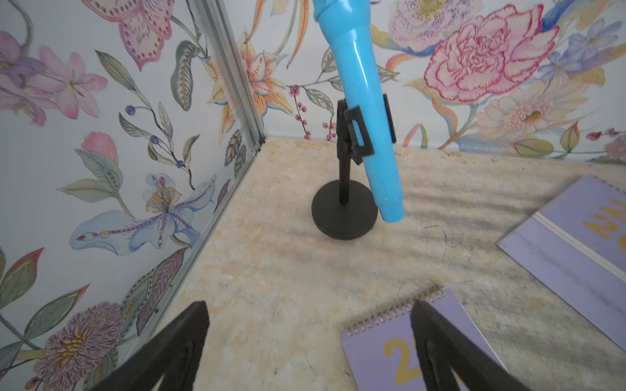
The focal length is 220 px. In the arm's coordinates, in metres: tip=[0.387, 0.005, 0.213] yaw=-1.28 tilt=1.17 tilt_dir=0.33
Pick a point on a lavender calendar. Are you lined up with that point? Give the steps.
Lavender calendar: pixel (379, 344)
Going straight down, the gripper lands at: (326, 360)
Offset right in the image ≈ 0.060 m
Offset up in the image ≈ 0.013 m
Image right, in the arm's axes = (cos(yaw), sin(yaw)) = (cos(-1.28), sin(-1.28)) = (0.287, -0.958)
Image up, in the arm's axes = (-sin(yaw), cos(yaw)) = (0.958, 0.287)
Move = offset right × image right + offset up × image up = 0.060 × (0.287, -0.958) + 0.013 × (0.958, 0.287) = (0.030, -0.054) m
Goal = tip + move = (0.387, 0.005) + (0.030, -0.054) = (0.417, -0.049) m
Length of the move = √(0.030² + (-0.054)²) = 0.062 m
Lined up (within 0.02 m)? 0.062 ≥ 0.02, so no
